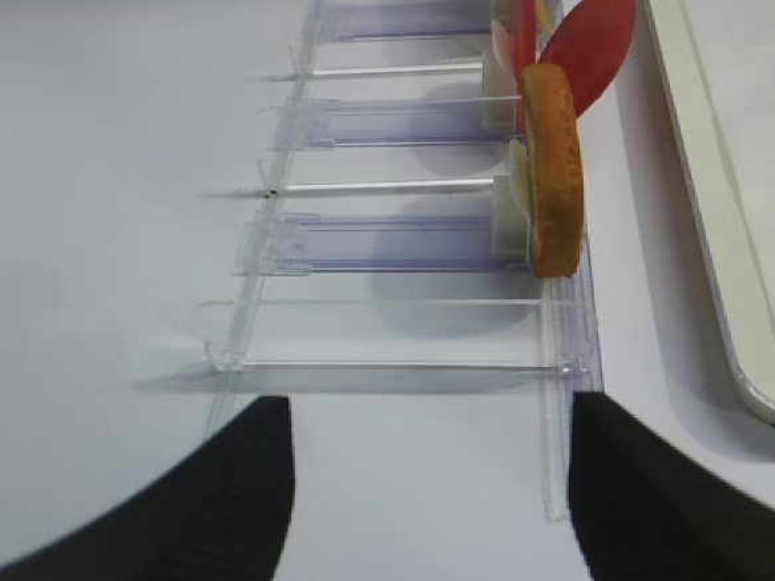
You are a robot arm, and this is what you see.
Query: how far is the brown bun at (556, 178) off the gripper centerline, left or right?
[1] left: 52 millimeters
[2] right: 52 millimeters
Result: [2]
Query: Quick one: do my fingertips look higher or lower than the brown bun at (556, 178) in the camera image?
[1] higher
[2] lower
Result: [2]
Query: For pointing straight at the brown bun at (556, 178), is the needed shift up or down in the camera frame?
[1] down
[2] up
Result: [2]
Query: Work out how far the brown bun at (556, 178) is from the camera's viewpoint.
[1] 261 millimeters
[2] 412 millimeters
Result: [1]
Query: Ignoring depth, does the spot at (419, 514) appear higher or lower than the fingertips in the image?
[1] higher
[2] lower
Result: [2]
